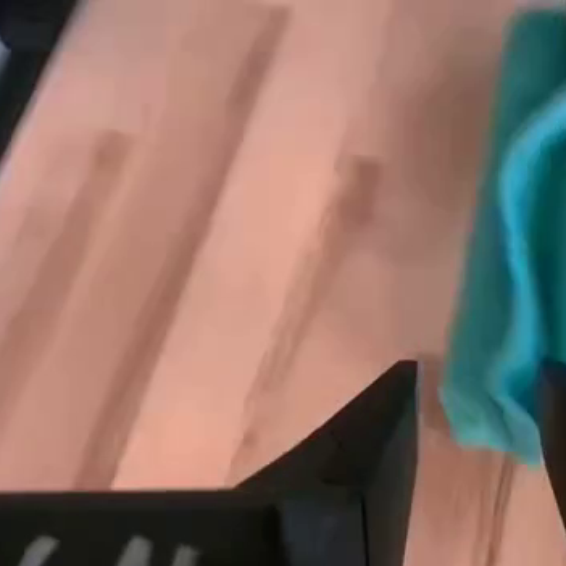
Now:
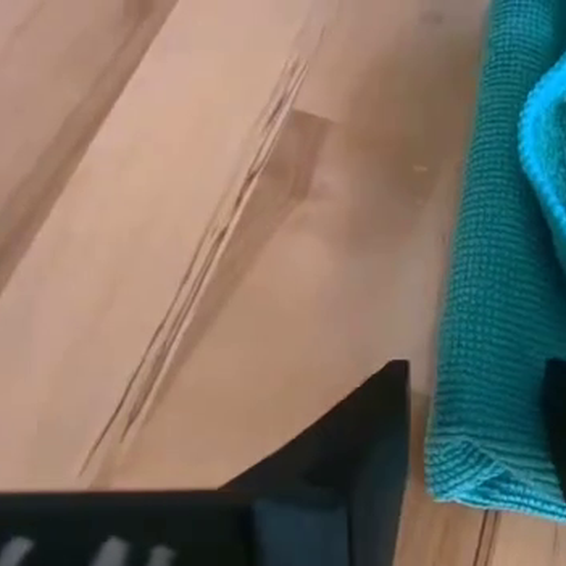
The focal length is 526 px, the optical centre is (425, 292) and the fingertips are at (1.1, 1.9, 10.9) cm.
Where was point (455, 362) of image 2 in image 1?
[469, 339]
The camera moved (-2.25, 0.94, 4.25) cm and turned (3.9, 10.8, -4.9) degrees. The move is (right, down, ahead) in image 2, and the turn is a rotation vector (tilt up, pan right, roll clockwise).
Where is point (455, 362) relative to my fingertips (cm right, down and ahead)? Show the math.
Same point in image 1: (469, 339)
Lens distortion: small
Corrected for the turn = (469, 339) rotated by (-3.9, -10.8, 4.9) degrees = (364, 375)
Parallax in x = 364 - 455 = -91 px
Pixels from centre = 364 - 425 = -61 px
Depth = (focal length * move right - pixels from centre * move ahead) / parallax = (526 * (-2.25) - (-61) * 4.25) / (-91) = (-1183.5 - (-259.25)) / (-91) = -924.25 / (-91) = 10.2 cm
Right of the camera = (x - centre x) * depth / focal length = (455 - 425) * 10.2 / 526 = 0.6 cm
Down from the camera = (y - centre y) * depth / focal length = (362 - 292) * 10.2 / 526 = 1.4 cm
Offset = (right, down, depth) - fingertips = (0.6, 1.4, 10.2) - (1.1, 1.9, 10.9) = (-0.5, -0.5, -0.7) cm
If I closed now, would that point be between the fingertips? yes
